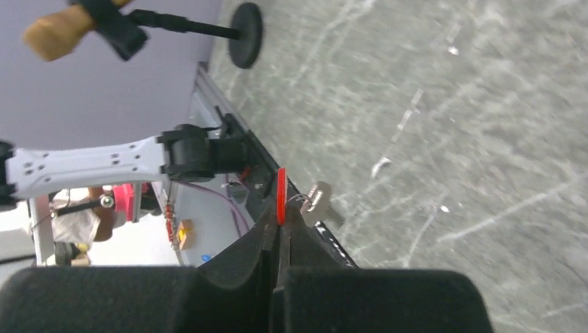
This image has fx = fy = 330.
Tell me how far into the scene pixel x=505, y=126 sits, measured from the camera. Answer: Estimated at 0.258 m.
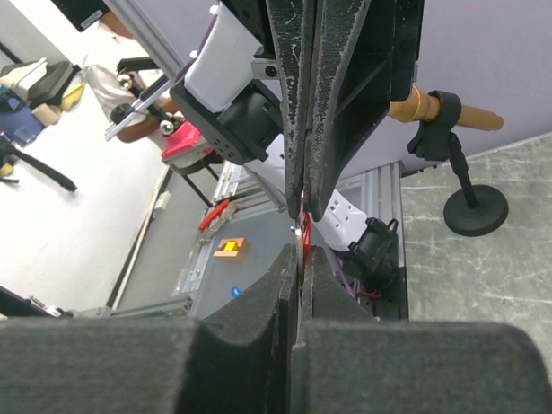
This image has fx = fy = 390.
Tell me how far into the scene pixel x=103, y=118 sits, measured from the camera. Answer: Estimated at 3.043 m.
